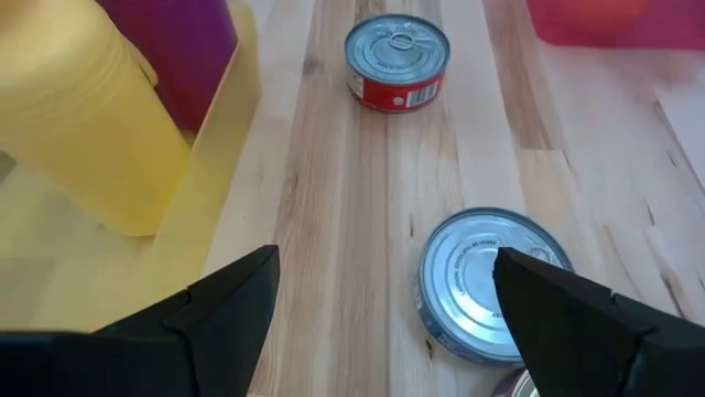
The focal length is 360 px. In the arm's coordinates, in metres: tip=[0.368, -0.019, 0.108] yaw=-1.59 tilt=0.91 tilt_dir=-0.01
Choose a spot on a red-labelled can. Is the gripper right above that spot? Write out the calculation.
Red-labelled can: at (398, 45)
Where the gripper would land: (371, 336)
Offset right in the image ≈ 0.026 m
Offset up in the image ≈ 0.220 m
Image right, in the arm's axes = (cos(yaw), sin(yaw)) = (cos(-1.59), sin(-1.59)) = (-0.019, -1.000)
Image up, in the arm's axes = (-sin(yaw), cos(yaw)) = (1.000, -0.019)
Move = offset right · image right + offset up · image up = 0.026 · (-0.019, -1.000) + 0.220 · (1.000, -0.019) = (0.220, -0.030) m
Target = tip + move = (0.368, -0.019) + (0.220, -0.030) = (0.588, -0.049) m
Distance to move = √(0.220² + (-0.030)²) = 0.222 m
Lined up (within 0.02 m)? 0.222 ≥ 0.02, so no
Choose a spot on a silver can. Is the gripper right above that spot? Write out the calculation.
Silver can: at (456, 293)
Where the gripper would land: (371, 336)
Offset right in the image ≈ 0.045 m
Offset up in the image ≈ 0.016 m
Image right, in the arm's axes = (cos(yaw), sin(yaw)) = (cos(-1.59), sin(-1.59)) = (-0.019, -1.000)
Image up, in the arm's axes = (-sin(yaw), cos(yaw)) = (1.000, -0.019)
Move = offset right · image right + offset up · image up = 0.045 · (-0.019, -1.000) + 0.016 · (1.000, -0.019) = (0.015, -0.045) m
Target = tip + move = (0.368, -0.019) + (0.015, -0.045) = (0.383, -0.064) m
Distance to move = √(0.015² + (-0.045)²) = 0.047 m
Lined up (within 0.02 m)? 0.047 ≥ 0.02, so no
